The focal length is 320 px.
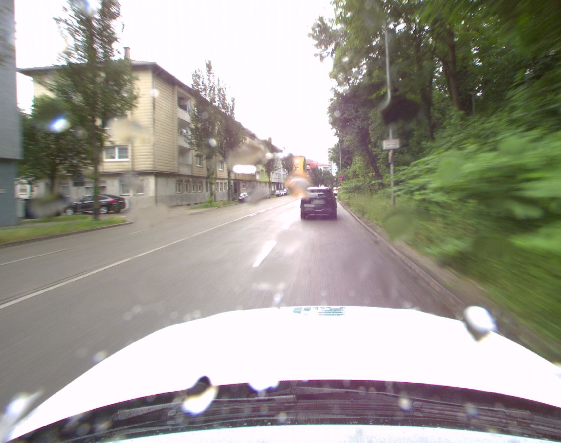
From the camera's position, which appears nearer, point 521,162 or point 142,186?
point 521,162

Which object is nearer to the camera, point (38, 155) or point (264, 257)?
point (264, 257)

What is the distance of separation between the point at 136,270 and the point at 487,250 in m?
6.19

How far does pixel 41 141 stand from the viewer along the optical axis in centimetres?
1882

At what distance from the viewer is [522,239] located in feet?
8.04

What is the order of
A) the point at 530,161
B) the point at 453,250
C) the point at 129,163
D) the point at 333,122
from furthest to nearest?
the point at 129,163 → the point at 333,122 → the point at 453,250 → the point at 530,161

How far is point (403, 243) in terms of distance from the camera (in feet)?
25.6

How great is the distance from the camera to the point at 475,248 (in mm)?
4378

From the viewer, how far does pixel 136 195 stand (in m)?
27.8

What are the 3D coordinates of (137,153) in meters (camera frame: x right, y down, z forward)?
(-12.78, -6.20, 30.11)

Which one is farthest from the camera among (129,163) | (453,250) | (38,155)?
(129,163)

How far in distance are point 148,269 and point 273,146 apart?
59.9 meters

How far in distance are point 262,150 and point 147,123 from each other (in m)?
45.6

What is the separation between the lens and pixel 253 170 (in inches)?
2606

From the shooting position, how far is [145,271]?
6.67m

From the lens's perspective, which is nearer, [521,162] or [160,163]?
[521,162]

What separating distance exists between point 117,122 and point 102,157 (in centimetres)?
211

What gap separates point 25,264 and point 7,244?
16.0ft

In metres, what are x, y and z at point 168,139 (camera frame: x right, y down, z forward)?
(-10.95, -8.20, 32.54)

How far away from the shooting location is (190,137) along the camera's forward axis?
3725 cm

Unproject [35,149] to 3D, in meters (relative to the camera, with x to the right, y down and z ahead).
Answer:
(-15.57, -4.71, 22.05)

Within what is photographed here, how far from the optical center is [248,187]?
63267 millimetres

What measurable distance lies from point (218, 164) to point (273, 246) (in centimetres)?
3904
